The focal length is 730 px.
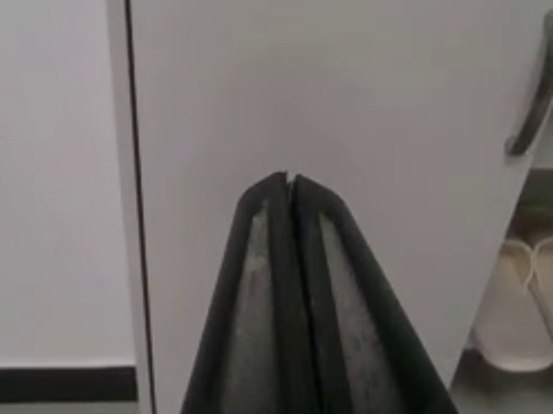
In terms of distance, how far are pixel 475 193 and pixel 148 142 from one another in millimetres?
220

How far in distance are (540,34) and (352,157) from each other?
12.8 centimetres

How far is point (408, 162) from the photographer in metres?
0.476

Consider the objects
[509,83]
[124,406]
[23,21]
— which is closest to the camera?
[509,83]

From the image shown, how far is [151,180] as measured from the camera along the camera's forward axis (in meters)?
0.455

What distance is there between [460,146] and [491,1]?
9.6 cm

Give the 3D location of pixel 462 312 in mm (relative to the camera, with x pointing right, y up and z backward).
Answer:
(142, -81, -577)

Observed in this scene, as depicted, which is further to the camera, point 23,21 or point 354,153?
point 23,21

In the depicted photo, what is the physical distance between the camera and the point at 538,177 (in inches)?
34.04

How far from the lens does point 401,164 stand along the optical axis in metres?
0.477

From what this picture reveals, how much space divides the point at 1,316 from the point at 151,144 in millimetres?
591

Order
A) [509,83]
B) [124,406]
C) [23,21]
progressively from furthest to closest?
[124,406]
[23,21]
[509,83]

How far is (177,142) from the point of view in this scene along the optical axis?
0.440 meters

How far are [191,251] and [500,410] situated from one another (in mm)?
590

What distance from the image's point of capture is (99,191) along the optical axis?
816 millimetres

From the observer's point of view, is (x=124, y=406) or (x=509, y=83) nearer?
(x=509, y=83)

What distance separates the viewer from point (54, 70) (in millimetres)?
719

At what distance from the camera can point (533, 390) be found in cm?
95.2

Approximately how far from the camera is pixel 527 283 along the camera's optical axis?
771mm

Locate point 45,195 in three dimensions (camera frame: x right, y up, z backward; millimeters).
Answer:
(-260, 13, -813)

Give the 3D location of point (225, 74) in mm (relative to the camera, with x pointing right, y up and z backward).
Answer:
(-30, 74, -416)

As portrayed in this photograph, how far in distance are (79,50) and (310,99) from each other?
0.356m
